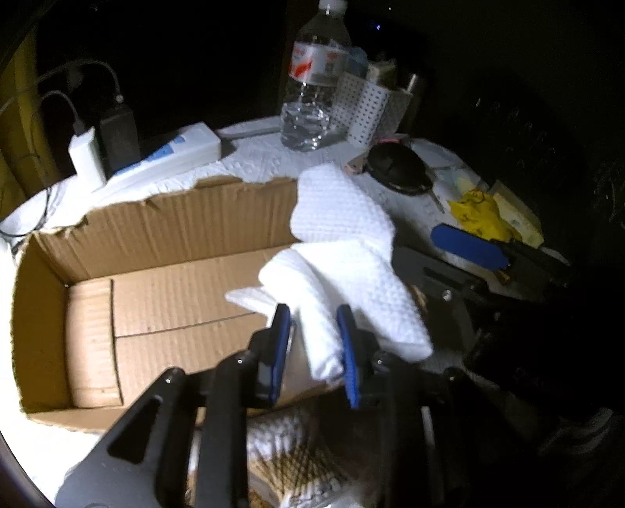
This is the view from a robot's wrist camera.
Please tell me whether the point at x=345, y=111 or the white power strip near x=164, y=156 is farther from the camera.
The point at x=345, y=111
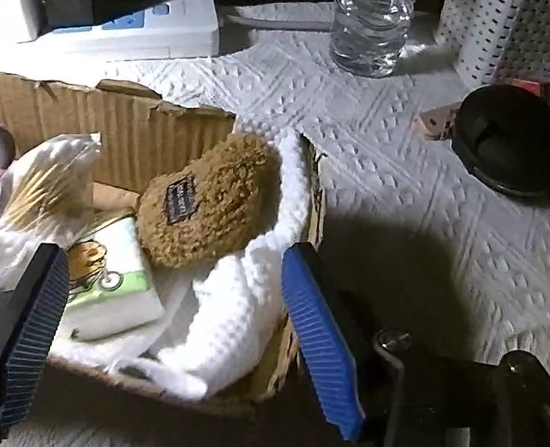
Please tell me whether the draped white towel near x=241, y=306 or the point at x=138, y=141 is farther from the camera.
The point at x=138, y=141
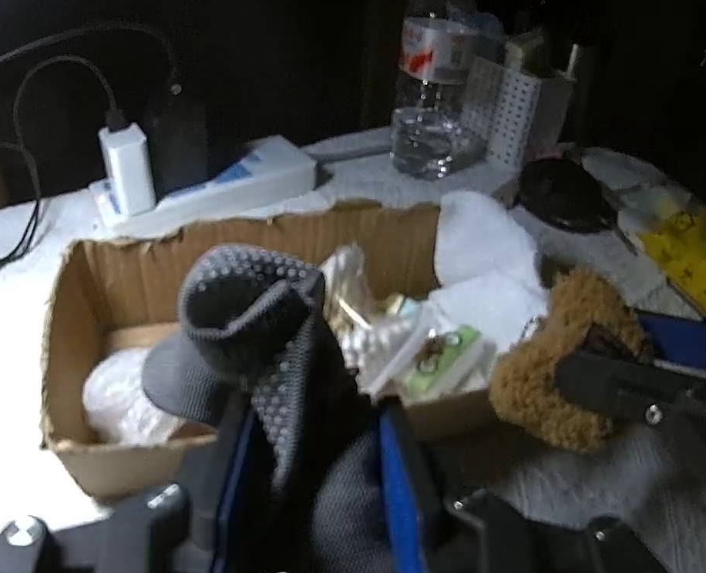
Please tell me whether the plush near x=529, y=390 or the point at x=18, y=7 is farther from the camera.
The point at x=18, y=7
